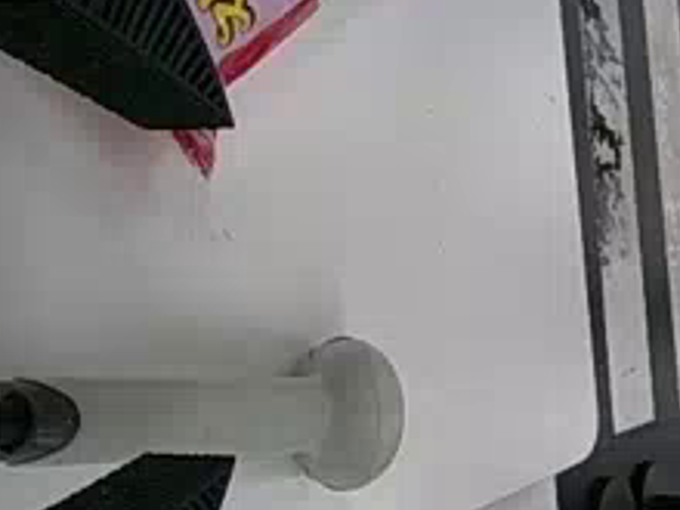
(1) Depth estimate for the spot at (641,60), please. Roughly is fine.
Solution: It's roughly 289 cm from the lens.
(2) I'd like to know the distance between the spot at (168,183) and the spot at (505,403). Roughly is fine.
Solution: I'd say 29 cm.
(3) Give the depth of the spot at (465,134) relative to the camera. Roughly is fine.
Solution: It's about 48 cm away.
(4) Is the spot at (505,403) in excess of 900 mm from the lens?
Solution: No.
